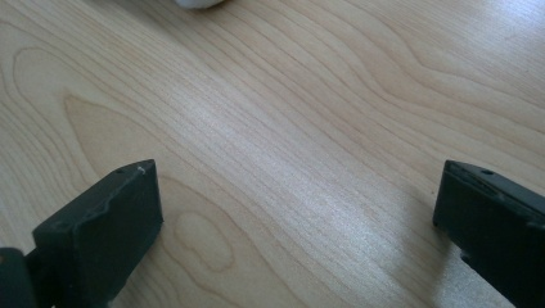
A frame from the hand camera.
which farther the point at (95,175) or the point at (109,194) ... The point at (95,175)
the point at (456,265) z-depth ... 92 mm
depth reading for the point at (161,66) ... 131 mm
Distance (the point at (336,21), the point at (109,194)) ... 130 mm
the point at (336,21) distance from viewpoint ... 142 mm
depth to the point at (30,121) ... 118 mm
